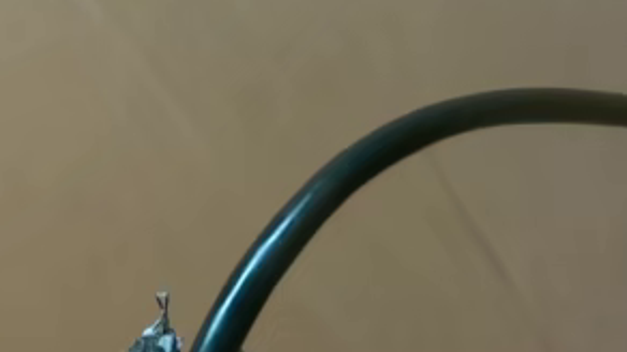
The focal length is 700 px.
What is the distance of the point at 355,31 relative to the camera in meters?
0.354

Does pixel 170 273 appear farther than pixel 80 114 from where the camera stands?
Yes

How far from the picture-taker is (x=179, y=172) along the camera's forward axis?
468mm

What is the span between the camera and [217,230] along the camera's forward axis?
1.613 ft

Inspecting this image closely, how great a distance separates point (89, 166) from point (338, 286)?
0.198m

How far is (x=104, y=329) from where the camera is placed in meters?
0.641

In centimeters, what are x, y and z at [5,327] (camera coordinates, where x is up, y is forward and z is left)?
(-16.5, 72.8, 33.4)

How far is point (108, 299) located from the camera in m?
0.604

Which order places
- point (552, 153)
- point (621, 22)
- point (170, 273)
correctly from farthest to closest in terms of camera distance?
point (170, 273) > point (552, 153) > point (621, 22)

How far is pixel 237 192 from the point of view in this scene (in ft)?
1.513

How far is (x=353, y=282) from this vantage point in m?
0.480

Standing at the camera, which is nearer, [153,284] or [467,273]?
[467,273]

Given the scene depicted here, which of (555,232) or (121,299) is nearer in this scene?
(555,232)

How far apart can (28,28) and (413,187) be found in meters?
0.264

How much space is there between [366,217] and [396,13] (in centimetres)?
14.2

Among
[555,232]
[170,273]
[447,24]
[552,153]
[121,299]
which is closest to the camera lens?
[447,24]

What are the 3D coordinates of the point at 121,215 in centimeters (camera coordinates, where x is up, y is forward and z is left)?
(-3.0, 52.2, 14.7)

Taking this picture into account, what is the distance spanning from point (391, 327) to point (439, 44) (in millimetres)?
225

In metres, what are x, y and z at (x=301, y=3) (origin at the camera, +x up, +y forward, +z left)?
(0.088, 0.353, 0.007)

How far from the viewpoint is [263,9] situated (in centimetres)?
36.3

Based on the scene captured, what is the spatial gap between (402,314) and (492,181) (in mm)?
135

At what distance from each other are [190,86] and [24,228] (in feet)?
0.865

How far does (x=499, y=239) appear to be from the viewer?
416 millimetres
